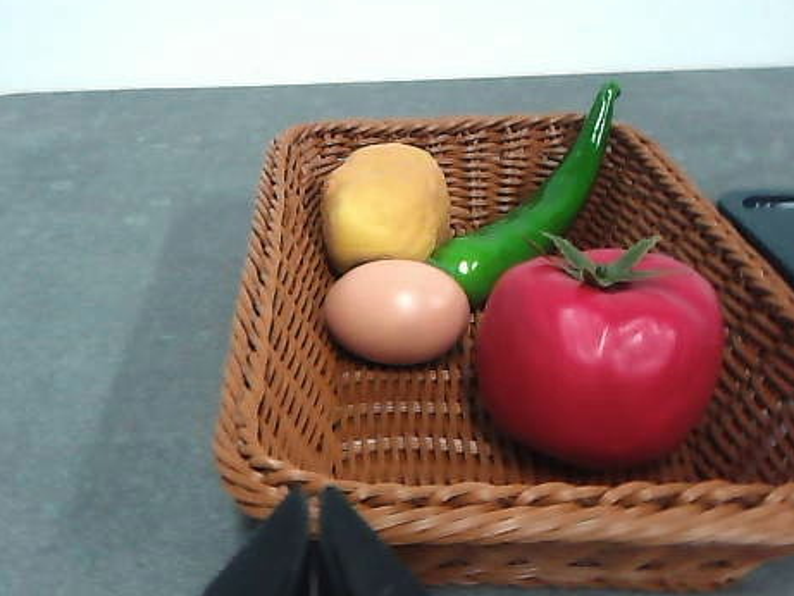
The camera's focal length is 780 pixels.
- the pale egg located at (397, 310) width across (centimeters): 5.9
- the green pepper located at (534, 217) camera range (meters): 0.377
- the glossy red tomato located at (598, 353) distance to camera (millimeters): 237
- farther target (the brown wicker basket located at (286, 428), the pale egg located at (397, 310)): pale egg
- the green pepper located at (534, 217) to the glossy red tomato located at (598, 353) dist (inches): 6.1
